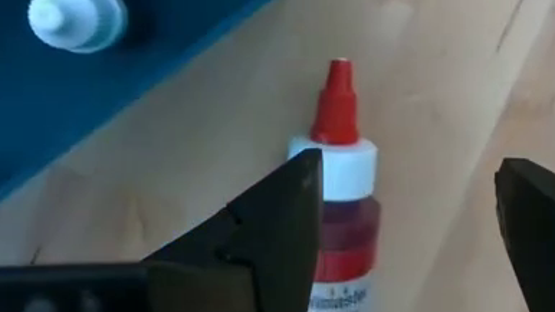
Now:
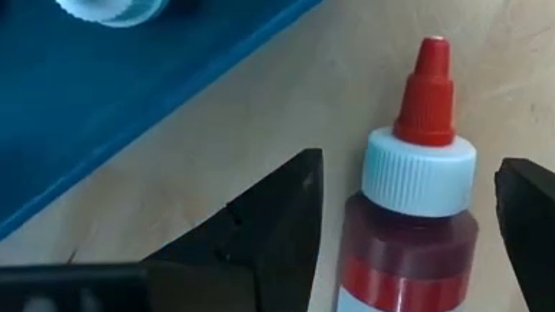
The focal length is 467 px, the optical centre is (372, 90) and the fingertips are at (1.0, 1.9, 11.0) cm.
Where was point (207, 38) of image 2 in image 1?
[157, 61]
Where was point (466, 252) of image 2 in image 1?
[372, 229]
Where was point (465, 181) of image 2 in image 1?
[368, 172]
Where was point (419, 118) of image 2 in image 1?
[329, 124]
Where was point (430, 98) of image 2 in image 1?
[338, 108]
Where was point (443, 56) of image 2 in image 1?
[347, 74]
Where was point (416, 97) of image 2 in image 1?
[326, 107]
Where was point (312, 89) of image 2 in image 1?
[245, 103]
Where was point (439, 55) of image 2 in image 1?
[343, 73]
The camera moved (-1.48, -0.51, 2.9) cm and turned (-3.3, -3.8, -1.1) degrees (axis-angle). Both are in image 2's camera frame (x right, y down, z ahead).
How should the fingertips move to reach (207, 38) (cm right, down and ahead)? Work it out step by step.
Match in image 1: (157, 61)
Lens distortion: small, but the shift is too small to rely on once the turn is undone
Depth ≈ 12.2 cm
Right of the camera = (x - centre x) × depth / focal length = (207 - 372) × 12.2 / 467 = -4.3 cm
Down from the camera = (y - centre y) × depth / focal length = (38 - 90) × 12.2 / 467 = -1.4 cm
Offset = (right, down, depth) - fingertips = (-4.3, -1.4, 12.2) - (1.0, 1.9, 11.0) = (-5.3, -3.3, 1.2) cm
Between the fingers? no
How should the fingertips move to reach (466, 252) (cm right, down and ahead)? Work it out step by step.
Match in image 1: (372, 229)
Lens distortion: small
With the camera's turn undone = (372, 229) rotated by (3.3, 3.8, 1.1) degrees = (400, 201)
Disparity in x = 400 - 466 = -66 px
Pixels from centre = 400 - 372 = 28 px
Depth = (focal length × move right - pixels from centre × move ahead) / disparity = (467 × (-1.48) - 28 × 2.9) / (-66) = (-691.16 - 81.2) / (-66) = -772.36 / (-66) = 11.7 cm
Right of the camera = (x - centre x) × depth / focal length = (466 - 372) × 11.7 / 467 = 2.4 cm
Down from the camera = (y - centre y) × depth / focal length = (252 - 90) × 11.7 / 467 = 4.1 cm
Offset = (right, down, depth) - fingertips = (2.4, 4.1, 11.7) - (1.0, 1.9, 11.0) = (1.4, 2.2, 0.7) cm
Between the fingers? no
